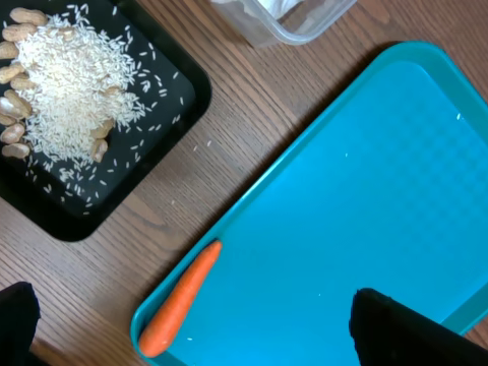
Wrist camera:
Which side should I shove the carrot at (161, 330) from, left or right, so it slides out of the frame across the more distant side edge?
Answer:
left
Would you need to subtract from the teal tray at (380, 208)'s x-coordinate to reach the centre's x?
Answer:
yes
